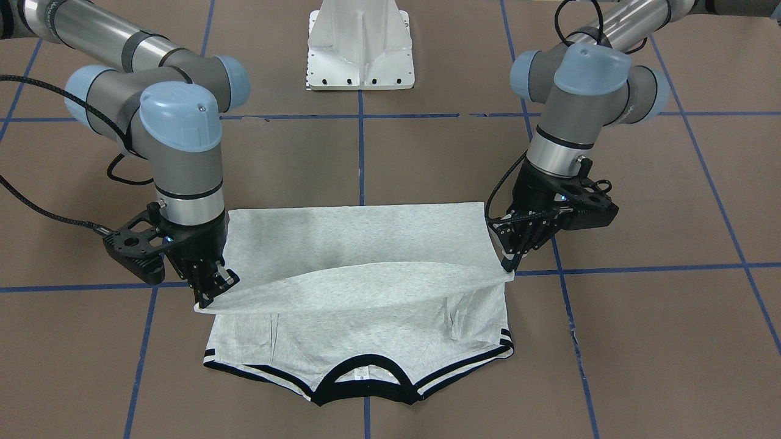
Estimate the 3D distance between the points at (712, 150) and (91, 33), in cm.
127.0
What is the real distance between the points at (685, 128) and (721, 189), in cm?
17.0
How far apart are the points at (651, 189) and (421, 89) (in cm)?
57.9
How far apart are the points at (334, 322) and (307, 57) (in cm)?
67.7
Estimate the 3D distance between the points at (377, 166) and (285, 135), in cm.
22.7
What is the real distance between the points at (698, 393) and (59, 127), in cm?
142.7
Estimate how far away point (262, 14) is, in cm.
112.3
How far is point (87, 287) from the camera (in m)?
0.808
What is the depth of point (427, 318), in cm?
80.1
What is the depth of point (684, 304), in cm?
84.2
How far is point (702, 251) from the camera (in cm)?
88.7
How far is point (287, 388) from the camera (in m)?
0.739
